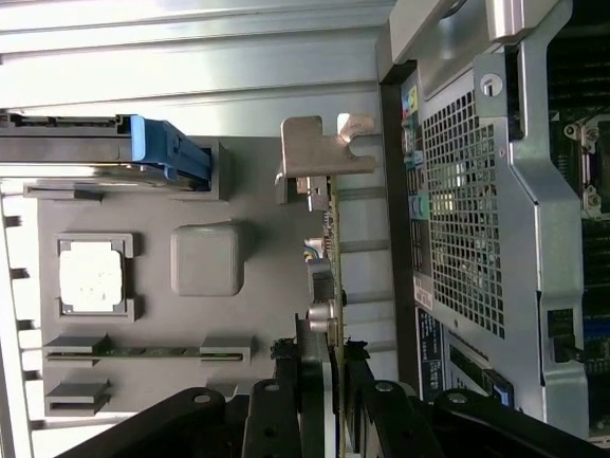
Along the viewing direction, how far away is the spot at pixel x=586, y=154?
0.298m.
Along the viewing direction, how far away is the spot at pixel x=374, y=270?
0.320m.
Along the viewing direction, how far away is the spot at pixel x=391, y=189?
0.299m.
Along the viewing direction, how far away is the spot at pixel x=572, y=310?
0.153m.
